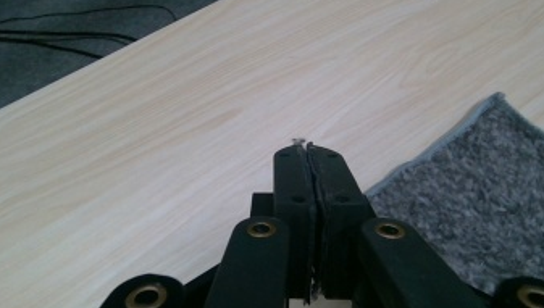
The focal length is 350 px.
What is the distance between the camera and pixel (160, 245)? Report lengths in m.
0.217 m
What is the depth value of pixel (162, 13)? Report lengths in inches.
48.4 in
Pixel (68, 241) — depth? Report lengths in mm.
224 mm
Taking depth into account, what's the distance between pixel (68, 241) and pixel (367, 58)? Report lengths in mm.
248 mm
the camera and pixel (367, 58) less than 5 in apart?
No
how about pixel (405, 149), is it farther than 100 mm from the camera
Yes
